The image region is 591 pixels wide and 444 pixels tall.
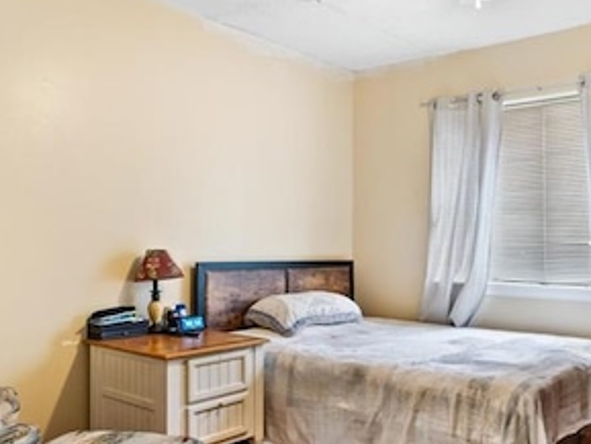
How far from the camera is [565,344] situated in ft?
10.0

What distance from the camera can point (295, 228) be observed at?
4446 mm

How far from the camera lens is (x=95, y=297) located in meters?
3.35

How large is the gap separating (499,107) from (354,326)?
1.83m

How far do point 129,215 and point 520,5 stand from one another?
259cm

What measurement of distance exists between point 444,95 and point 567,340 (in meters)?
2.04

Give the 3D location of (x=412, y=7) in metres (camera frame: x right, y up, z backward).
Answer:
(0.72, 1.28, -3.49)

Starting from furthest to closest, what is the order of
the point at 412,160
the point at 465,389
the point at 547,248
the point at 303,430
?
the point at 412,160, the point at 547,248, the point at 303,430, the point at 465,389

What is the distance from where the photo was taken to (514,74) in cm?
392

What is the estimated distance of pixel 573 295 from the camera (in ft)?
11.7

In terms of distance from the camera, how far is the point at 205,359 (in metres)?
2.92

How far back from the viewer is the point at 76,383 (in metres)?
3.27

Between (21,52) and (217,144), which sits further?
(217,144)

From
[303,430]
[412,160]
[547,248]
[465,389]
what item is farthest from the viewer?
[412,160]

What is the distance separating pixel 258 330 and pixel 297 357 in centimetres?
65

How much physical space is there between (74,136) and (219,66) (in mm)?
1109

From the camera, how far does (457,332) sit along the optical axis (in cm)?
364

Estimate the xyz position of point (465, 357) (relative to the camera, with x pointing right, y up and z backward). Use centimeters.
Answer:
(88, -70, -287)

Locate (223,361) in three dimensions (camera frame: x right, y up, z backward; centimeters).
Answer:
(-35, -72, -301)

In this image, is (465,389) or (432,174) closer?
(465,389)

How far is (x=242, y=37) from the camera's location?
4.11 metres

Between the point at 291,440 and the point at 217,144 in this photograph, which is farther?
the point at 217,144

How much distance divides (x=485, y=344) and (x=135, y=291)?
2.05 meters
